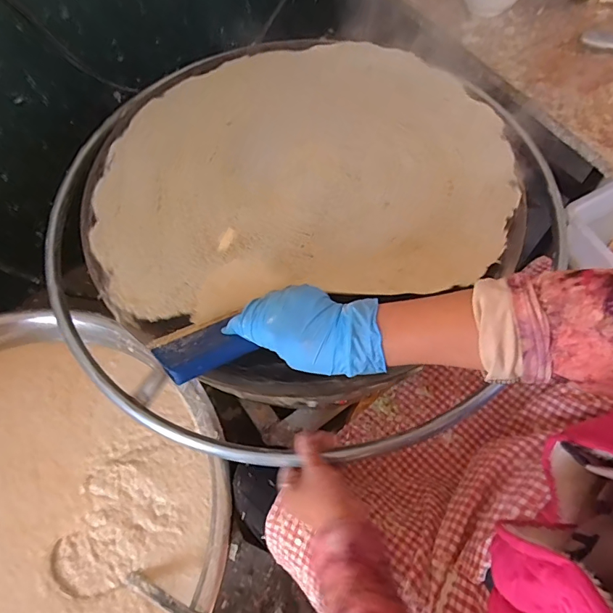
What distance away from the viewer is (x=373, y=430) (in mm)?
599

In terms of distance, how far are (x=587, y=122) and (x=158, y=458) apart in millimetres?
816

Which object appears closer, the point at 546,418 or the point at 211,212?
the point at 546,418

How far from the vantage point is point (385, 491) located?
544 millimetres

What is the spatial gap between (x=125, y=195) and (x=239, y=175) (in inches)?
6.18

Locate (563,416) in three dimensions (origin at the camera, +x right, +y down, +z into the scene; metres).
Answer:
(0.299, 0.128, 0.513)

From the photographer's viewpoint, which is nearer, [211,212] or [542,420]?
[542,420]

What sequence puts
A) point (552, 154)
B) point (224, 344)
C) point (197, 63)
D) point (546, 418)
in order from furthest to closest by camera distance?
point (552, 154) → point (197, 63) → point (546, 418) → point (224, 344)

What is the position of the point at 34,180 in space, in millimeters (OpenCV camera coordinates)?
(-588, -271, 988)

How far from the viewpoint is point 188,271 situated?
0.56m

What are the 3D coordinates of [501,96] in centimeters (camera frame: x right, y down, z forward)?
(31.9, -34.3, 73.1)

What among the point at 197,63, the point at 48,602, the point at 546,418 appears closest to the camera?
the point at 546,418

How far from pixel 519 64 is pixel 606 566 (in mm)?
761

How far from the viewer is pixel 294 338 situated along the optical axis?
38.2 centimetres

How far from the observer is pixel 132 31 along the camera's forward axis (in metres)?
0.91

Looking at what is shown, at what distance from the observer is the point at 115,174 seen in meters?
0.63

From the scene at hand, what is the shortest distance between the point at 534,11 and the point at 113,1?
0.77m

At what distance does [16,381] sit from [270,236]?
48.8cm

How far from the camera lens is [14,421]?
0.70 metres

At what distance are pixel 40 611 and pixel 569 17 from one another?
1.22 m

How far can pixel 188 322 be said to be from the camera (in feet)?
1.73

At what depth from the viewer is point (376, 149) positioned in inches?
25.11

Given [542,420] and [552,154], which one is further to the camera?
[552,154]
